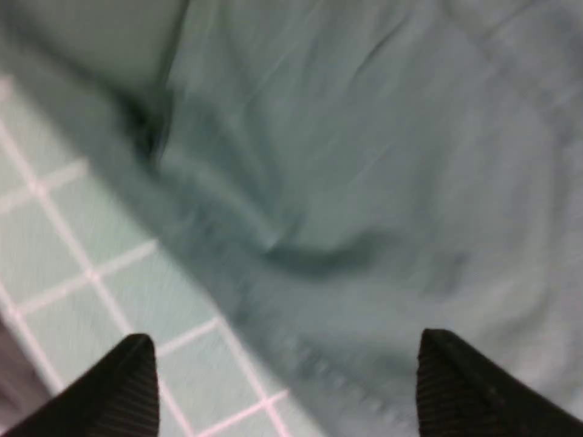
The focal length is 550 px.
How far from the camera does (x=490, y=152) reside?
0.271 metres

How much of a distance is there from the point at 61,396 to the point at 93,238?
0.172m

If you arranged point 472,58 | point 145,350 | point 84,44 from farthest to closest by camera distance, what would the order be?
point 472,58 > point 84,44 > point 145,350

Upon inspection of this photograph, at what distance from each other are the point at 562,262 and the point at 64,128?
0.246 metres

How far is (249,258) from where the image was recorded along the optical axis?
0.849 ft

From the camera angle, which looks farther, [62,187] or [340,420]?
[340,420]

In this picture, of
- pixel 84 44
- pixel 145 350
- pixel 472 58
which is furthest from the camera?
pixel 472 58

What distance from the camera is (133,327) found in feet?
0.835

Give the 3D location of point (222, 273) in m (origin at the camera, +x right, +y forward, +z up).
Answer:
(-0.033, 0.258, -0.026)

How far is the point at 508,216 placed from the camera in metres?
0.274

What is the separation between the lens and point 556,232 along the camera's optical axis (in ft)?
0.912

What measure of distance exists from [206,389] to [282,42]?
0.550ft

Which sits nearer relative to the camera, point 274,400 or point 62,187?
point 62,187

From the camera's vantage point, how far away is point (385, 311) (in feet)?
0.885

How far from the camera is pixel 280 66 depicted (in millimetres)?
256

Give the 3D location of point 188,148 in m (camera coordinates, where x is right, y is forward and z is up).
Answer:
(-0.047, 0.251, 0.032)

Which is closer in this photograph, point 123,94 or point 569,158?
point 123,94

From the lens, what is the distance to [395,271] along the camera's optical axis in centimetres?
26.9

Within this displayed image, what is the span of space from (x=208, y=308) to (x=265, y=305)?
27mm

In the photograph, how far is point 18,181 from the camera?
9.54 inches

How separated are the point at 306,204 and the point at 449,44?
3.99 inches

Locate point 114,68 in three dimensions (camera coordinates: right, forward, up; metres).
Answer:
(-0.079, 0.246, 0.067)

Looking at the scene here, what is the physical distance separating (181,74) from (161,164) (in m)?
0.042
